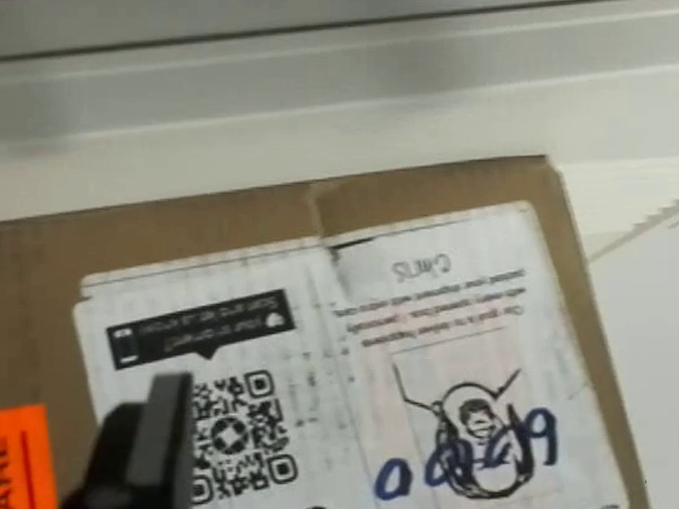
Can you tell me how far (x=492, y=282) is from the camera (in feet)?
0.967

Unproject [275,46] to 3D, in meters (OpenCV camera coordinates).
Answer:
(-0.016, -0.050, 0.224)

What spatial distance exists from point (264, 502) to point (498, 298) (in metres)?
0.099

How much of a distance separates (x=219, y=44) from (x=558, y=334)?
14.6 centimetres

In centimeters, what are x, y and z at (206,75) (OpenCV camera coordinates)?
(-3.2, -4.2, 21.9)

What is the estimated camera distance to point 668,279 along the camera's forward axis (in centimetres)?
58.5

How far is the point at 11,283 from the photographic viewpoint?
25.7 cm

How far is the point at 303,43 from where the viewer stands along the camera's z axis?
227 mm

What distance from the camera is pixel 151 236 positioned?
0.885 feet

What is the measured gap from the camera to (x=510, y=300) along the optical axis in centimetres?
29.5

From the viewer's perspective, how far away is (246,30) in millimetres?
223

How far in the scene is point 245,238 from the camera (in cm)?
27.7

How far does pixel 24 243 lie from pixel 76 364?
0.126 feet

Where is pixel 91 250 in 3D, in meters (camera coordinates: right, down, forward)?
(-0.073, -0.001, 0.264)

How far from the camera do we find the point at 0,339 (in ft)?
0.825

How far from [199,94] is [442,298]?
10.9 centimetres
